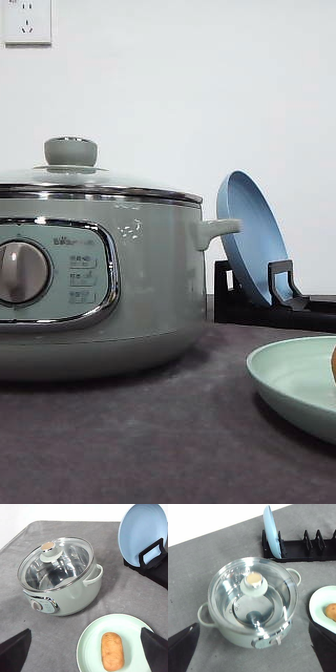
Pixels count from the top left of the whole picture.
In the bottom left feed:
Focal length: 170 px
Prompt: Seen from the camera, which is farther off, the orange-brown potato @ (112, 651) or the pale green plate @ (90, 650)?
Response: The pale green plate sits farther back.

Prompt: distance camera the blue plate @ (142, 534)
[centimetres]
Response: It's about 56.1 centimetres away.

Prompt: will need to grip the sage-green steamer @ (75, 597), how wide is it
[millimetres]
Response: 219 millimetres or so.

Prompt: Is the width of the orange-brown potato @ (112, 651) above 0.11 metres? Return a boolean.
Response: false

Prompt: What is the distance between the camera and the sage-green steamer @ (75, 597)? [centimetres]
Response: That's 46.1 centimetres.

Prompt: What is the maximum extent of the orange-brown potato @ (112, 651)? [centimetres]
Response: Looks like 8.5 centimetres.

